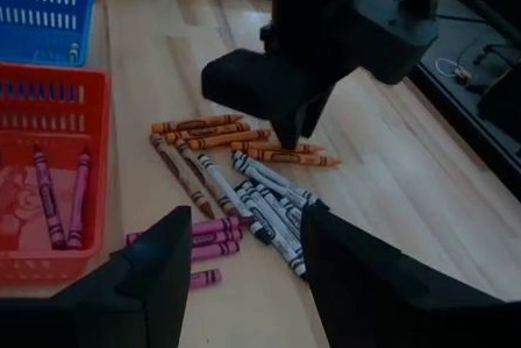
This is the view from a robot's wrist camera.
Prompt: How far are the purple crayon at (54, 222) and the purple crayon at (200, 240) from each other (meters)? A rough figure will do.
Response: approx. 0.10 metres

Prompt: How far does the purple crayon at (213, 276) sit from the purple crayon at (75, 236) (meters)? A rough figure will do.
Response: approx. 0.09 metres

